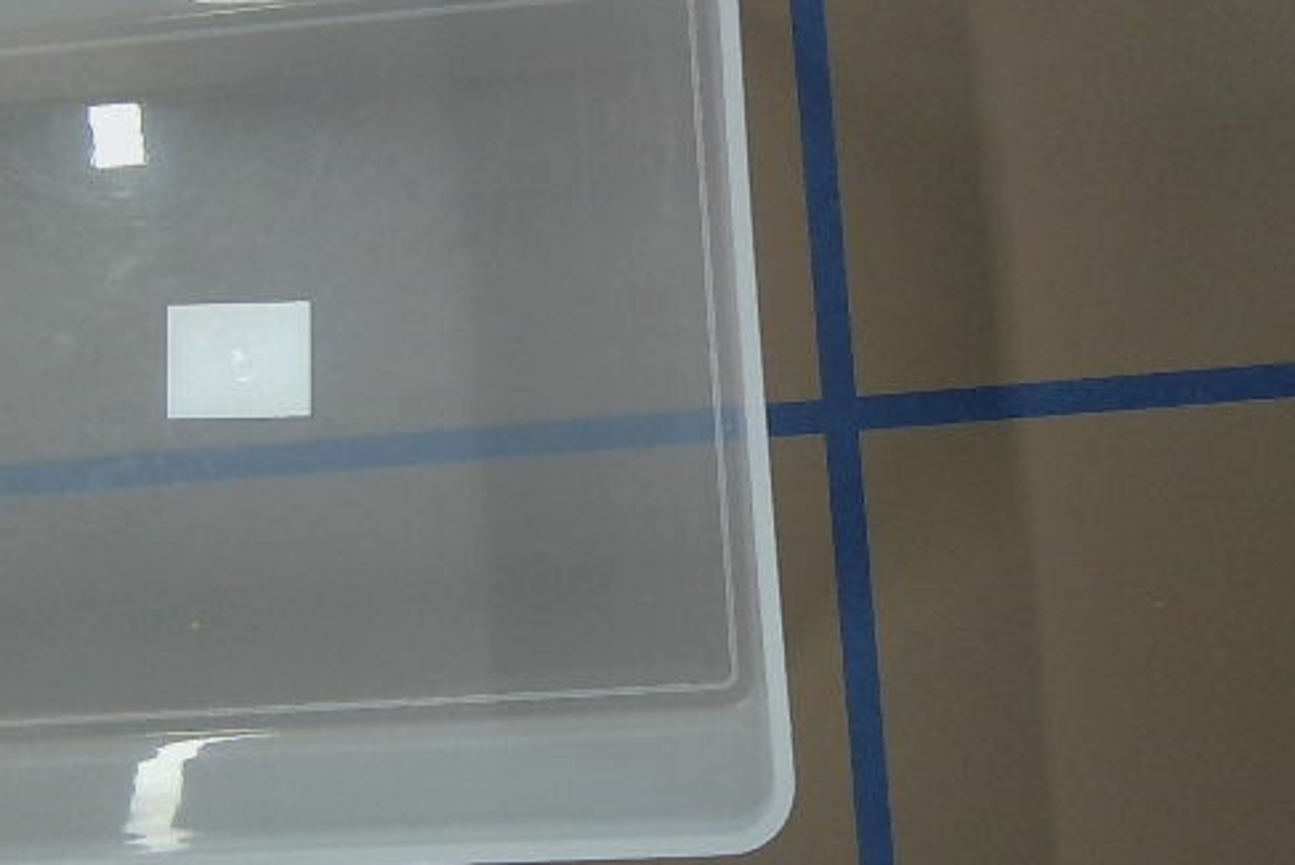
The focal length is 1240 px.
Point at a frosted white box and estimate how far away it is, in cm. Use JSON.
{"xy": [235, 355], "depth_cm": 37.5}
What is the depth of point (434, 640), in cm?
36.8
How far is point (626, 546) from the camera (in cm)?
36.5
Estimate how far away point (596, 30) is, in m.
0.370
